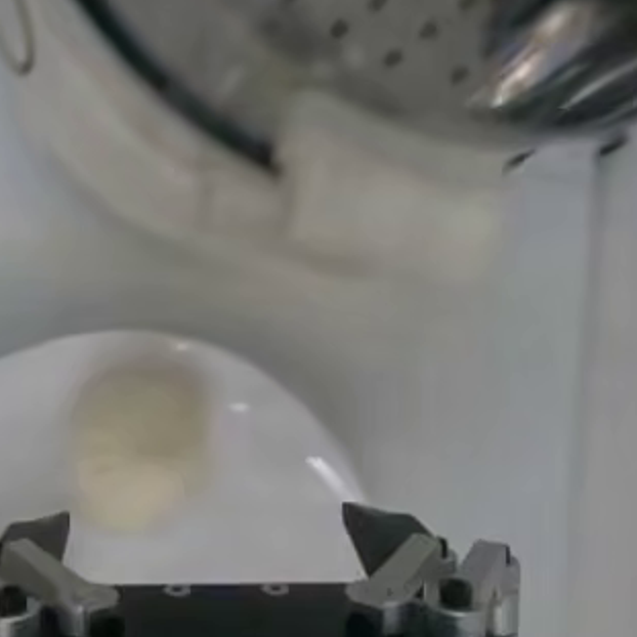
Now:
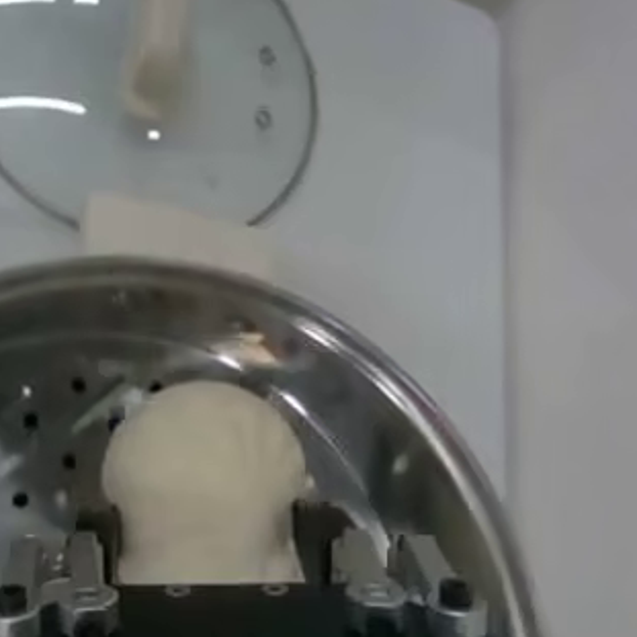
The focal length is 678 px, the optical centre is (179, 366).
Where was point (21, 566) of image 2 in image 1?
on the gripper
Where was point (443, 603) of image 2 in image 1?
on the gripper
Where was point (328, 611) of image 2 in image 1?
on the gripper
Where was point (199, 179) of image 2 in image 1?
out of view
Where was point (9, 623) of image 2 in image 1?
on the gripper
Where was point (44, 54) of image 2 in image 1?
out of view
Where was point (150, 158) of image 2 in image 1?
out of view
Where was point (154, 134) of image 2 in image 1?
out of view
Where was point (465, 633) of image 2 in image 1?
on the gripper
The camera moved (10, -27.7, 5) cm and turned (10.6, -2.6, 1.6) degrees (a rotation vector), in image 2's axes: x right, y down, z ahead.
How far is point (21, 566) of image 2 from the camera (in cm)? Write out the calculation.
Same point in image 1: it moves with the camera, so can't triangulate
Depth ≈ 17.1 cm
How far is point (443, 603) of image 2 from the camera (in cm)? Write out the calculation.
Same point in image 1: it moves with the camera, so can't triangulate
Depth ≈ 15.6 cm
